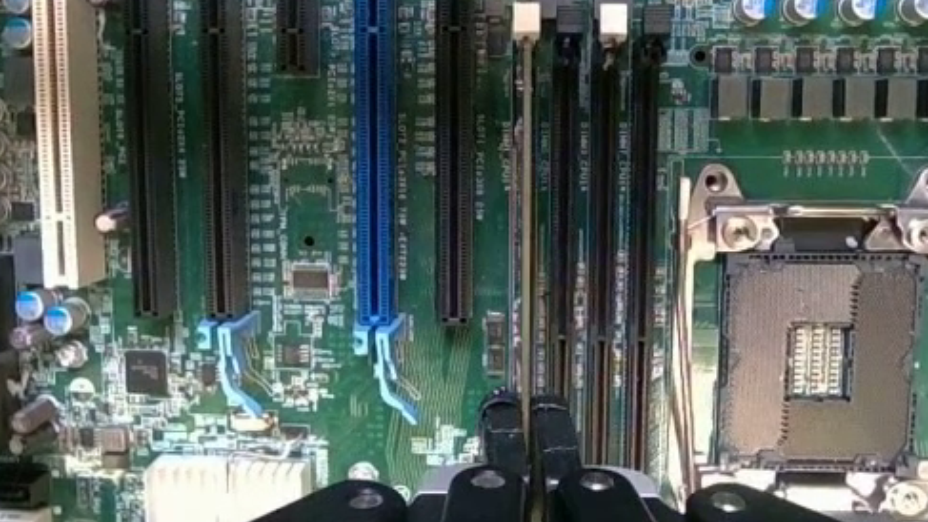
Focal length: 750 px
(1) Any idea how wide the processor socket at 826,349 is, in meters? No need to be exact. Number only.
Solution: 0.05
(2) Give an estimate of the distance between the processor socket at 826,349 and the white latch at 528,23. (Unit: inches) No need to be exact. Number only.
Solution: 5
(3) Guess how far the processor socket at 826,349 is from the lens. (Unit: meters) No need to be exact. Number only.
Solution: 0.20
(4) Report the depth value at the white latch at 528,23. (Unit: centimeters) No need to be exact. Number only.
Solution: 18
